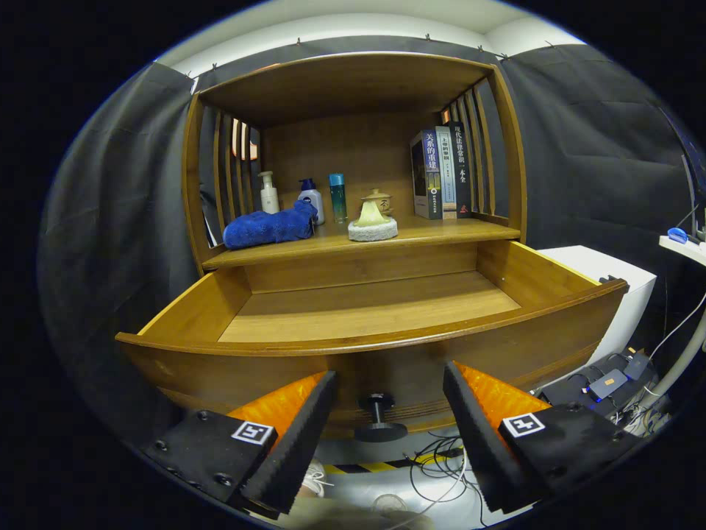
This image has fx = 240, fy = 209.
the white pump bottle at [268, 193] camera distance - 0.591 m
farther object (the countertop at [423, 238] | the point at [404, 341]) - The countertop at [423, 238]
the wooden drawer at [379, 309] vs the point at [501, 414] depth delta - 0.316 m
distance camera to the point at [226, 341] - 0.334 m
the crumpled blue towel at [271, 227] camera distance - 0.411 m
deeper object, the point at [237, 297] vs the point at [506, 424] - The point at [237, 297]
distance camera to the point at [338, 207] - 0.617 m
